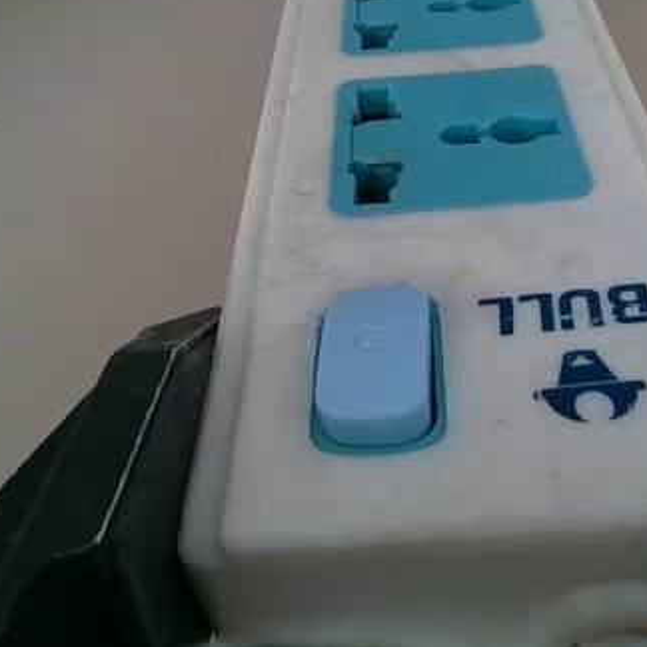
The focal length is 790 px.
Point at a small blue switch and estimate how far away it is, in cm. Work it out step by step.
Pixel: (374, 368)
Edges: (316, 367), (434, 367)
Size in the image = 434 - 316 = 118 px
Actual size: about 1.1 cm
Distance = focal length * actual size / size in the image = 790 * 1.1 / 118 = 7.4 cm
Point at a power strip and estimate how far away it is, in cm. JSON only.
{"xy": [500, 444], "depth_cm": 7.2}
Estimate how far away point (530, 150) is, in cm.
10.7
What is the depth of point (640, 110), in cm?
11.3
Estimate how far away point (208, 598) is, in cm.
6.7
